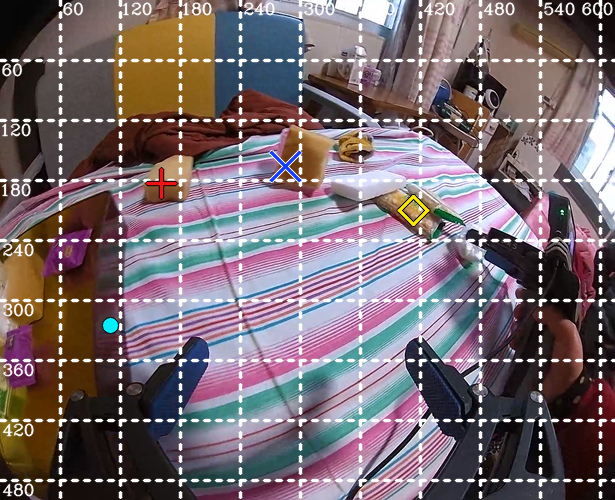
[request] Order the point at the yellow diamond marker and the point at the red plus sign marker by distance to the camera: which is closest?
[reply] The point at the red plus sign marker
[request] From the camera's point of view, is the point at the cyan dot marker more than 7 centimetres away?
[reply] Yes
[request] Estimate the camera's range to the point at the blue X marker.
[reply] 27.0 centimetres
